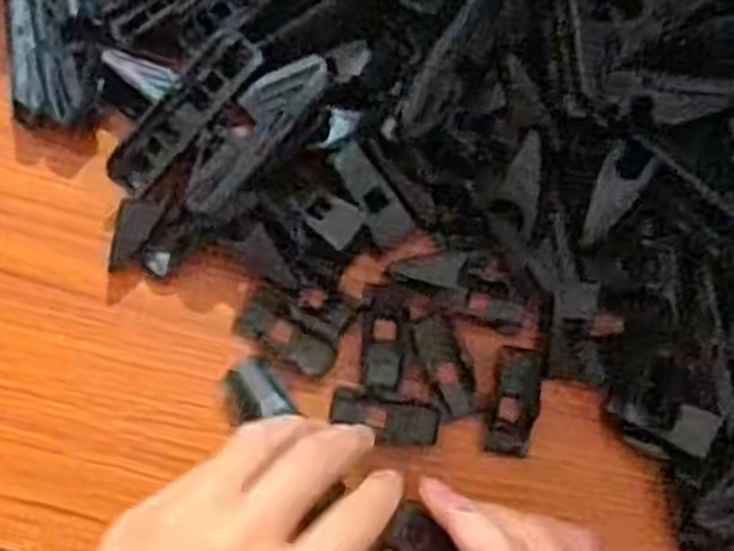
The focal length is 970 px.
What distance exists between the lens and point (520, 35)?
1.205 feet

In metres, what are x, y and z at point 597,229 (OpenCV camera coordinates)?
(0.086, -0.017, 0.365)

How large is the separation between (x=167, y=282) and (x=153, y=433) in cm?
5.9

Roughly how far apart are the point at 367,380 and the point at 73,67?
16.9cm

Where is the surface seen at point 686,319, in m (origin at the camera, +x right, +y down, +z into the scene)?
(0.118, 0.016, 0.365)

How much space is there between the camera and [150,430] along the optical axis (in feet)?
1.197

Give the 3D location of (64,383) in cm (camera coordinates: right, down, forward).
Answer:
(-11.7, 4.2, 36.9)

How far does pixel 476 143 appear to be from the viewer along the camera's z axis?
0.371 metres

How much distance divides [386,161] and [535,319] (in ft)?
0.273

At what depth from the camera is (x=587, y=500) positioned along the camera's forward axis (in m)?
0.366

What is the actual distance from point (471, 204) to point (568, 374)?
0.074 metres

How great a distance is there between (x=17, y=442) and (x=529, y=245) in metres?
0.209

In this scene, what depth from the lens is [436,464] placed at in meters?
0.363

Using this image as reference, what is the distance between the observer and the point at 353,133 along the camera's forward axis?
1.241 feet

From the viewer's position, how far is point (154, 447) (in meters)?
0.363

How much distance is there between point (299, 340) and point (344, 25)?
12.4 centimetres

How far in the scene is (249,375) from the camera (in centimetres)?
35.7

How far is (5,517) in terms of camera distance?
0.356 metres
